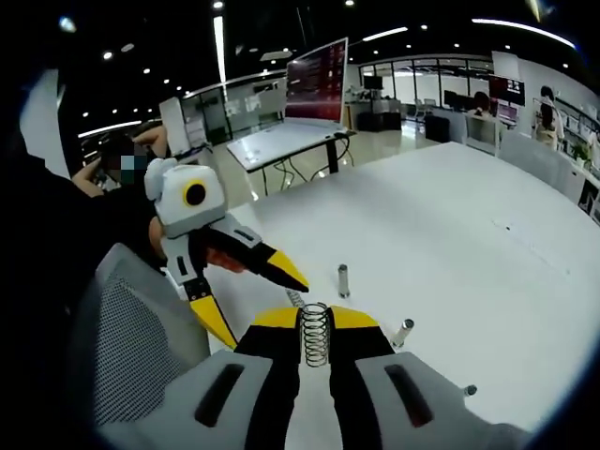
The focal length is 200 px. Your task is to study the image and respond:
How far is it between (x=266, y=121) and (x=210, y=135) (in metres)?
1.66

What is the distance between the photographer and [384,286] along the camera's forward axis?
25.8cm

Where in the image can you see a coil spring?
(315, 339)

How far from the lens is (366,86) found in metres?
3.75

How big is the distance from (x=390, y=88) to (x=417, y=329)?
6.27m

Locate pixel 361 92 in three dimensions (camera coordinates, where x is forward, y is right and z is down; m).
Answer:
(4.298, 1.395, -3.359)

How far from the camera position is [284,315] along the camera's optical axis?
0.10m

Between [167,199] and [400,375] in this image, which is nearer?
[400,375]

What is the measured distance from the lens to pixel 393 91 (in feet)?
14.67

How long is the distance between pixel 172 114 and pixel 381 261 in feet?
19.46

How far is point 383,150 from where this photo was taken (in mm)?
3118

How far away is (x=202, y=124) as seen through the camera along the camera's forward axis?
455.2 centimetres

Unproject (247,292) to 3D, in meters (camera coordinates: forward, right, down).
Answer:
(0.290, -0.095, 0.113)

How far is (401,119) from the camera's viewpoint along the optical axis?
448.3cm

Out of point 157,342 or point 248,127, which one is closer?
point 157,342

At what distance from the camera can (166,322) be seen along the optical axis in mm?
207

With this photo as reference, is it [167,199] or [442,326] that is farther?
[442,326]

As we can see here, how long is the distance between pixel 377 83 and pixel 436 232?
485.5 cm
